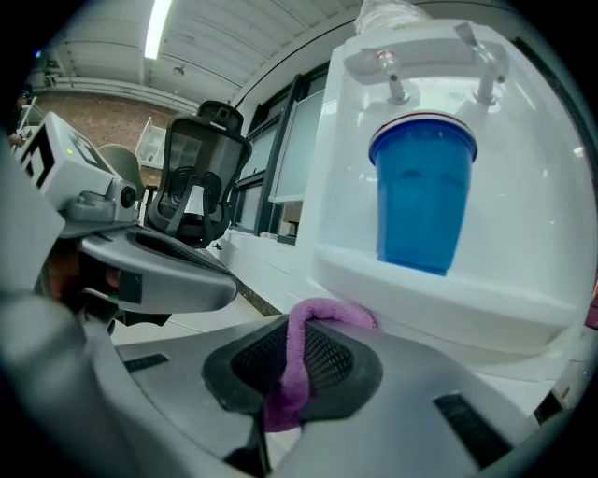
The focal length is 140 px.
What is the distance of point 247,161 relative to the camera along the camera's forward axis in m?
0.813

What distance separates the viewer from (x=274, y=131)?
1.454 meters

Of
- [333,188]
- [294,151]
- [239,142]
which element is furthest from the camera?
[294,151]

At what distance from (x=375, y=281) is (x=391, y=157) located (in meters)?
0.070

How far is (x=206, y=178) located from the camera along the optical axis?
2.263ft

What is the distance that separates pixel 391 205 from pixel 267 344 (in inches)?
4.18

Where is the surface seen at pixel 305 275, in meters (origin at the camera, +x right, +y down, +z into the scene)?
(0.007, 0.030, 0.136)

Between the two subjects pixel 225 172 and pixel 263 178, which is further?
pixel 263 178

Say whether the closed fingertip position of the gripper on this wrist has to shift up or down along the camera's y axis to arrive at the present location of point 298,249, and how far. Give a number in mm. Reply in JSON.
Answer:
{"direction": "up", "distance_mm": 48}

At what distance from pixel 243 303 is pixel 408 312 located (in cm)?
88.8

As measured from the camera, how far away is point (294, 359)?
89 millimetres

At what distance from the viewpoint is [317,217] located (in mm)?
131

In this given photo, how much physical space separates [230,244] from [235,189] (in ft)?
3.948

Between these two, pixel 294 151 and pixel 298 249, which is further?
pixel 294 151

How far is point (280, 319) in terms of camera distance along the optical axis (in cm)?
9.5

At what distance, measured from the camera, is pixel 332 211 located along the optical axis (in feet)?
0.434

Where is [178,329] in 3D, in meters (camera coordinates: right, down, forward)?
(-0.497, 0.351, 0.430)

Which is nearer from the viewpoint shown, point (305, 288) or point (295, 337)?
point (295, 337)

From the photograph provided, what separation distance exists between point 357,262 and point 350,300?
0.038 m

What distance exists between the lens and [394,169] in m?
0.063

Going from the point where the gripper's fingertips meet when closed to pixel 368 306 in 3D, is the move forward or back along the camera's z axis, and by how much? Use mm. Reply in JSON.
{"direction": "back", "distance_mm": 19}

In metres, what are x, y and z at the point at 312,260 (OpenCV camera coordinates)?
(0.013, 0.014, 0.131)

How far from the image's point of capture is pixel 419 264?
0.188 feet

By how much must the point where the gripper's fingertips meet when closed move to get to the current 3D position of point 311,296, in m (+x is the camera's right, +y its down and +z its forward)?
(0.020, -0.004, 0.022)

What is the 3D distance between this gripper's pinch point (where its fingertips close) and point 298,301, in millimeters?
34

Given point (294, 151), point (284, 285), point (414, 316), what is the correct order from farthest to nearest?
1. point (294, 151)
2. point (284, 285)
3. point (414, 316)

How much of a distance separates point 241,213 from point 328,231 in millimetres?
2027
